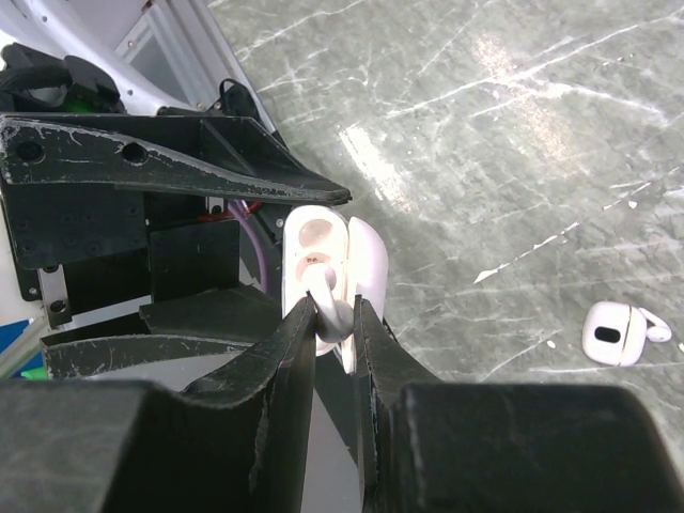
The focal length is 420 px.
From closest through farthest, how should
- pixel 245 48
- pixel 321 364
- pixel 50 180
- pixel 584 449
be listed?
1. pixel 584 449
2. pixel 50 180
3. pixel 321 364
4. pixel 245 48

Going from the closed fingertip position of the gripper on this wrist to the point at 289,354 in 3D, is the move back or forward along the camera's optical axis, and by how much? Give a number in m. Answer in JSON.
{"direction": "back", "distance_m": 0.057}

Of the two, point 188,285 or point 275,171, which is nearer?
point 275,171

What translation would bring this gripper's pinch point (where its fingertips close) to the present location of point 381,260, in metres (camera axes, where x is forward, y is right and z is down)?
(0.006, 0.017, -0.016)

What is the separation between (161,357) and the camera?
0.195m

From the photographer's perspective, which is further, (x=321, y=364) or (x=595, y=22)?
(x=321, y=364)

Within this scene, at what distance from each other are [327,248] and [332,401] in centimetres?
36.7

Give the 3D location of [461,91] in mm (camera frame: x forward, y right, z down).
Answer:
(418, 111, -162)

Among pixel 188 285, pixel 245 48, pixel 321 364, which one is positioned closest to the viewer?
pixel 188 285

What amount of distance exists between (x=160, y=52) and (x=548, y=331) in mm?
602

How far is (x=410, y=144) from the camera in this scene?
441mm

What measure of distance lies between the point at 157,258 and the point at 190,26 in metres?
0.481

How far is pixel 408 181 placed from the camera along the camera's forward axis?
17.46 inches

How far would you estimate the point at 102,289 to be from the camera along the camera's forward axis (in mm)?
201

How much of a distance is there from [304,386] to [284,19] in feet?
1.672

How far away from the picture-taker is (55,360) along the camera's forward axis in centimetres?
17.7

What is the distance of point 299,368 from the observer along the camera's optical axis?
0.311 ft

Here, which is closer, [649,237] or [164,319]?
[164,319]

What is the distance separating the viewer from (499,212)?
0.407 m

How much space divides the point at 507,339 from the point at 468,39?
0.978ft

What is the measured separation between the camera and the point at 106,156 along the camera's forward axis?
154mm

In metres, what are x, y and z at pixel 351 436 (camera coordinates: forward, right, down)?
(0.477, 0.001, 0.208)

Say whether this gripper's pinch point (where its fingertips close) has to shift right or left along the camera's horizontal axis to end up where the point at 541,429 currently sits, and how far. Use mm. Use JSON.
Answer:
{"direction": "right", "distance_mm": 20}

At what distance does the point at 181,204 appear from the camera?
218 mm

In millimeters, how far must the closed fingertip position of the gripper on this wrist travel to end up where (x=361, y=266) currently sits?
17

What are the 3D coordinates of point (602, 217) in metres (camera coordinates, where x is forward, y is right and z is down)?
(0.371, 0.225, -0.033)

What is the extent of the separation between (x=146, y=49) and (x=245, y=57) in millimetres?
174
